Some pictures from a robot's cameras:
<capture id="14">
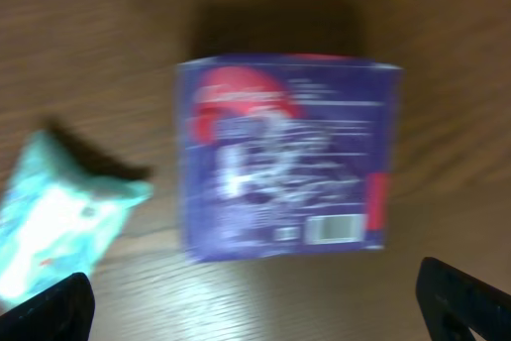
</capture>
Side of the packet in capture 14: left.
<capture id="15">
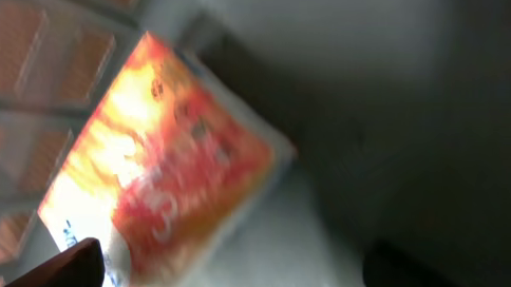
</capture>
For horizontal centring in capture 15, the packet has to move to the right.
